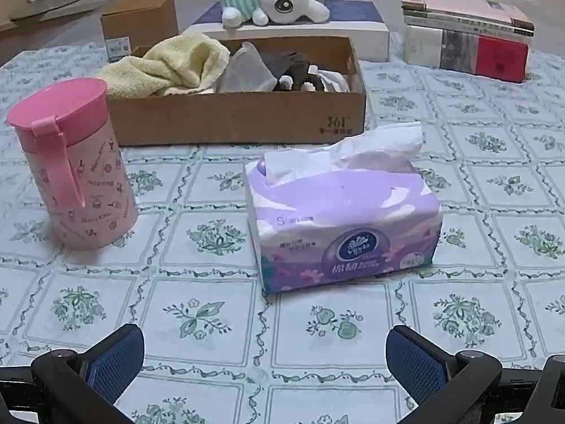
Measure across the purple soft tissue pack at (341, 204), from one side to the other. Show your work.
Actual size ≈ 10.4 cm
Opposite edges: (329, 146), (358, 277)
Size in pixels = sqrt((358 - 329)^2 + (277 - 146)^2) = 134 px
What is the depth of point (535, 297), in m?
0.286
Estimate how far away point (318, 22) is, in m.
0.662
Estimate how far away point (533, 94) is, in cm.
55.5
